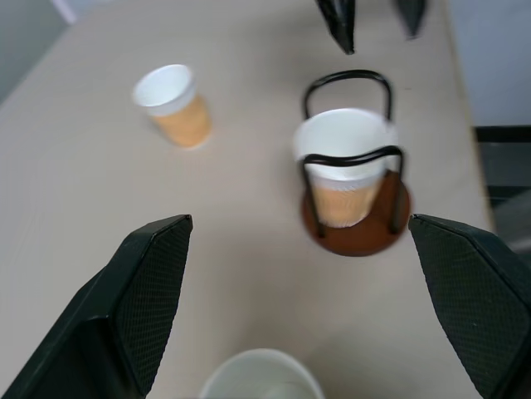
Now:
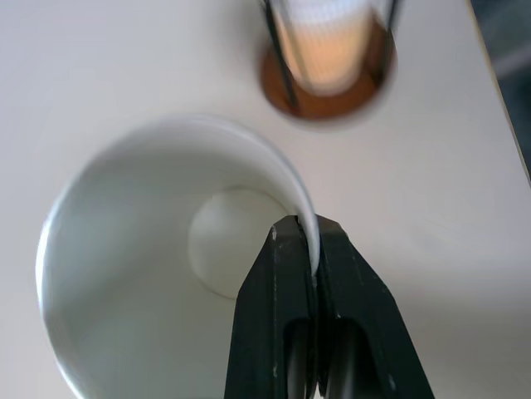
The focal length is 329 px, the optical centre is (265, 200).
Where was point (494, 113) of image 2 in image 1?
hidden
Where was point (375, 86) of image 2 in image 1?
[393, 232]
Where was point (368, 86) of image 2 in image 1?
[388, 231]
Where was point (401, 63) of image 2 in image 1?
hidden
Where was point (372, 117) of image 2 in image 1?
[388, 257]
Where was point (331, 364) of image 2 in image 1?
on the gripper
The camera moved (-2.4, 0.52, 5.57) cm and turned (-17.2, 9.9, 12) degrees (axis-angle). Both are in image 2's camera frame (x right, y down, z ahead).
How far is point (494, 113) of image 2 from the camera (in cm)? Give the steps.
In image 1: hidden, so can't triangulate
Depth ≈ 23.3 cm
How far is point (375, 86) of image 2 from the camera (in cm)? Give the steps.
In image 1: (393, 232)
Lens distortion: small
Without the rotation = (393, 232) rotated by (17.2, -9.9, -12) degrees = (327, 112)
Shift in x = 327 - 375 = -48 px
Pixels from centre = 327 - 265 = 62 px
Depth = (focal length × move right - pixels from centre × move ahead) / shift = (329 × (-2.4) - 62 × 5.57) / (-48) = (-789.6 - 345.34) / (-48) = -1134.94 / (-48) = 23.6 cm
